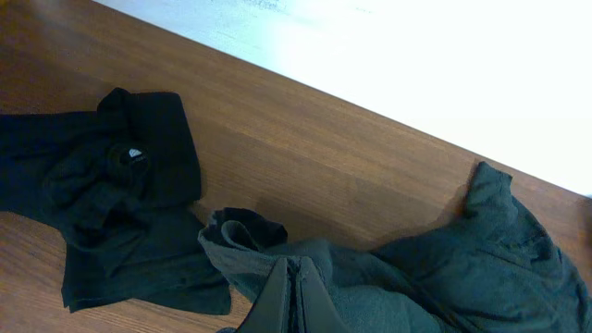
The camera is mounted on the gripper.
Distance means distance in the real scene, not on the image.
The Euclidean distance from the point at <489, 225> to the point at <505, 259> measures 0.059 m.
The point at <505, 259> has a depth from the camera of 0.484 m.
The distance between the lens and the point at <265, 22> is 0.468 m.
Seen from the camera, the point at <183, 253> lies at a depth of 0.355 m.
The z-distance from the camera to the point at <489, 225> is 0.492 m.
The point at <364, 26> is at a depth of 0.436 m.
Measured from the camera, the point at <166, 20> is 0.511 m away.
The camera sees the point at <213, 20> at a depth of 0.488 m.
